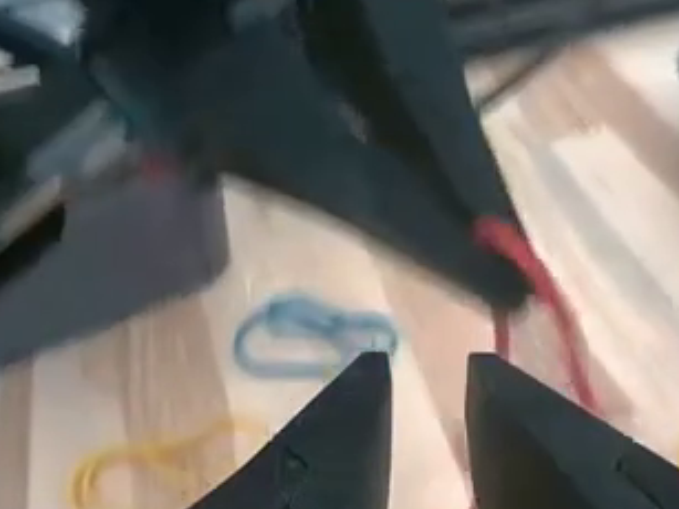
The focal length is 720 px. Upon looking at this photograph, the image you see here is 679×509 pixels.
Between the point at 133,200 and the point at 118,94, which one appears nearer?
the point at 118,94

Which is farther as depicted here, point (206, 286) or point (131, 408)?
point (206, 286)

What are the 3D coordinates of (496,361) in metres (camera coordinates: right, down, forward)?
(0.022, 0.015, 0.102)

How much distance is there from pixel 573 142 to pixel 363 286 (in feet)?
0.557

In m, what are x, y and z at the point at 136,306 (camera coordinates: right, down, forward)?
(-0.103, 0.026, 0.369)

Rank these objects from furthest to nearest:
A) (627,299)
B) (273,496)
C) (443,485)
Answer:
1. (627,299)
2. (443,485)
3. (273,496)

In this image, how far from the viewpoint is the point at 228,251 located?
0.401 metres

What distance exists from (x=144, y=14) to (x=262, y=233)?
0.937 ft

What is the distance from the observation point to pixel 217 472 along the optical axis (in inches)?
12.14

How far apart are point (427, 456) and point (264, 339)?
0.332 ft

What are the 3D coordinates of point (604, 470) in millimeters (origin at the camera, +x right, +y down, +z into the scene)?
(26, 21, 69)

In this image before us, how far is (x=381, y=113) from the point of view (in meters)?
0.145

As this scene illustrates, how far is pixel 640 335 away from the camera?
0.335m

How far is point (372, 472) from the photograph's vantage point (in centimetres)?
7.1

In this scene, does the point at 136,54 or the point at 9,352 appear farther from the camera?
the point at 9,352

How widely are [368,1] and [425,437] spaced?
222 millimetres

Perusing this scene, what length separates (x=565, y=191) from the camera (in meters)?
0.410

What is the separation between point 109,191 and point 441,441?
17.9 centimetres

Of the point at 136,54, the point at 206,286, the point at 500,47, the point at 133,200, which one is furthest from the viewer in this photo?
the point at 500,47

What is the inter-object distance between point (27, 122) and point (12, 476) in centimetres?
22.4

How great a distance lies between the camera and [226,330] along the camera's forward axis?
362 mm

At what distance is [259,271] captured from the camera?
1.275ft

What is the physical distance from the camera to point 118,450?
0.320 m
